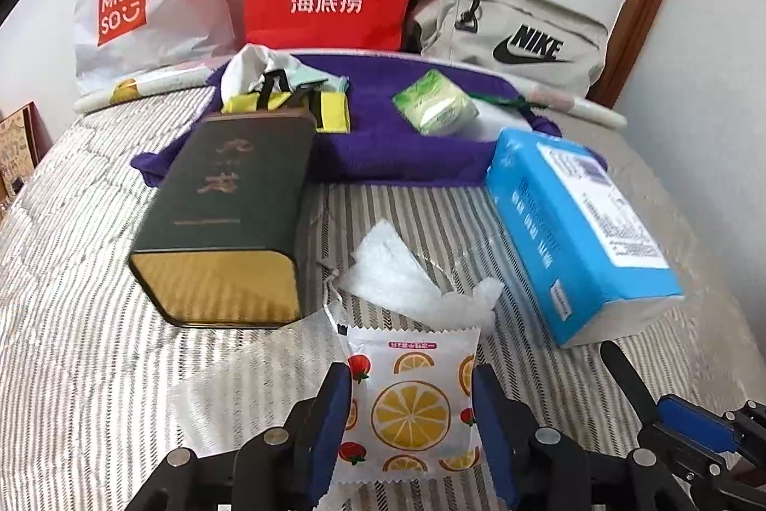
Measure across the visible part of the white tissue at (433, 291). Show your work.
Actual span ≈ 8.8 cm
Edges: (355, 250), (494, 324)
Span in pixels = √((494 − 355)² + (324 − 250)²) = 157 px
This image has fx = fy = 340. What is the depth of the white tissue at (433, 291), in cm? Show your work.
Depth = focal length × actual span ÷ span in pixels = 340 × 8.8 ÷ 157 = 19.1 cm
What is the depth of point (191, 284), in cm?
12.6
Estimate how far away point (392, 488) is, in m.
0.132
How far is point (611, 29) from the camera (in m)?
0.481
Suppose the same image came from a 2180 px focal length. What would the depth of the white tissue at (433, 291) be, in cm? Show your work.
Depth = focal length × actual span ÷ span in pixels = 2180 × 8.8 ÷ 157 = 122.2 cm
